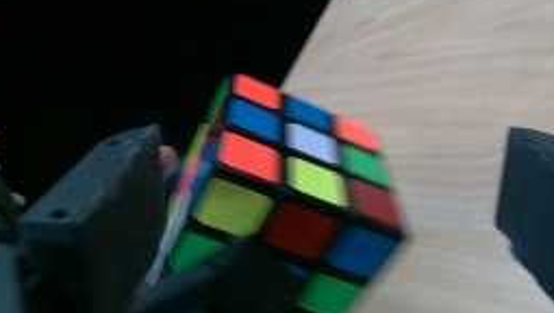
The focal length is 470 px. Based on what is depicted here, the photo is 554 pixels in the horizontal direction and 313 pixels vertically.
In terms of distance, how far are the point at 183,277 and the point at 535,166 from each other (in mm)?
84

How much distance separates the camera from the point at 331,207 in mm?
117

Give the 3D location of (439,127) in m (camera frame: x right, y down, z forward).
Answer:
(0.101, -0.018, 0.288)

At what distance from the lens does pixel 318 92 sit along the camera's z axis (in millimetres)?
456

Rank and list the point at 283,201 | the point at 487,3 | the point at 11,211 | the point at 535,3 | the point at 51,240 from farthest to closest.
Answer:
the point at 487,3, the point at 535,3, the point at 11,211, the point at 283,201, the point at 51,240

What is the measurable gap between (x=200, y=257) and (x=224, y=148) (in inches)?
1.17

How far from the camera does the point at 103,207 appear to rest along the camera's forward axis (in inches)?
2.77

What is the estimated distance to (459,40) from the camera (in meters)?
0.317

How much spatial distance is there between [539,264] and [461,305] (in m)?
0.142

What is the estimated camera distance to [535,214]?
83mm

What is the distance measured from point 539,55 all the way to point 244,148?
20.9cm

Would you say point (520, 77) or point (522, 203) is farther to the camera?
point (520, 77)

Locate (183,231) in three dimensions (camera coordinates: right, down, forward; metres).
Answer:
(-0.024, 0.019, 0.123)

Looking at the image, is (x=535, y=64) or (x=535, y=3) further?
(x=535, y=3)

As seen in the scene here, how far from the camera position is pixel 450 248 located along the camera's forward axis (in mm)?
234

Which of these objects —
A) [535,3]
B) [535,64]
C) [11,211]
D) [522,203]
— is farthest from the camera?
[535,3]

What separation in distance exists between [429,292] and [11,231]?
182 mm

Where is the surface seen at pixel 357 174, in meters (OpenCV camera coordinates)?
(0.023, 0.005, 0.133)

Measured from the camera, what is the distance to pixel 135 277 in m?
0.084

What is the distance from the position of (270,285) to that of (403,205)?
0.566ft

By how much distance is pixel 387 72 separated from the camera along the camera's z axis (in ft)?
1.216

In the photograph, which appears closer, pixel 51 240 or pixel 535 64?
pixel 51 240

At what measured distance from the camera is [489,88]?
270 millimetres
